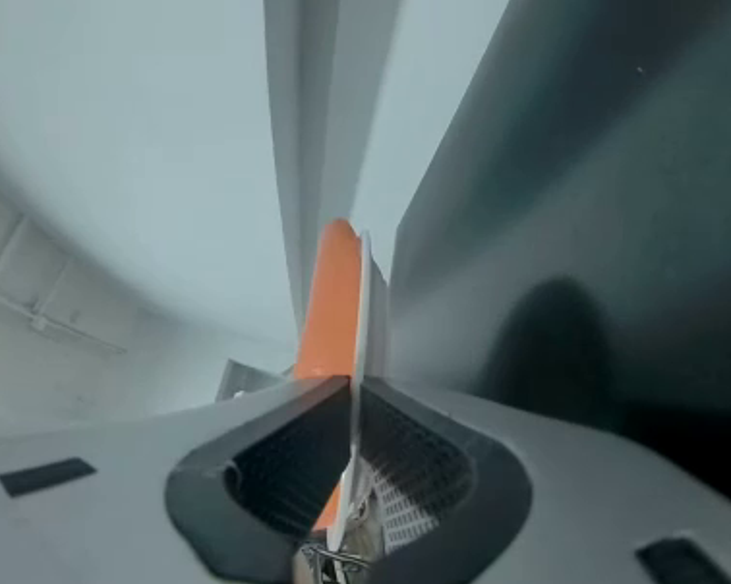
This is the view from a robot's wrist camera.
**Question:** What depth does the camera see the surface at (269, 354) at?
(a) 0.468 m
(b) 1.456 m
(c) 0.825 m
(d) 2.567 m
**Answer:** d

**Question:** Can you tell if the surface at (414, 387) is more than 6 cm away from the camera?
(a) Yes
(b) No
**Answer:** a

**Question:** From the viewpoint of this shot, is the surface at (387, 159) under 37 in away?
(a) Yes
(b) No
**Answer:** a

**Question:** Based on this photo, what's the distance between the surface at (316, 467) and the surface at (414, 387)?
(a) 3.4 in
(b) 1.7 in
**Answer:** b

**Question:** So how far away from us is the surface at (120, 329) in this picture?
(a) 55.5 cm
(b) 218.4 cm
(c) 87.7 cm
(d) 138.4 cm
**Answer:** b

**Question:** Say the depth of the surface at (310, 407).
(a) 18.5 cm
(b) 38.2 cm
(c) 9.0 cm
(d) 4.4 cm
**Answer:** c

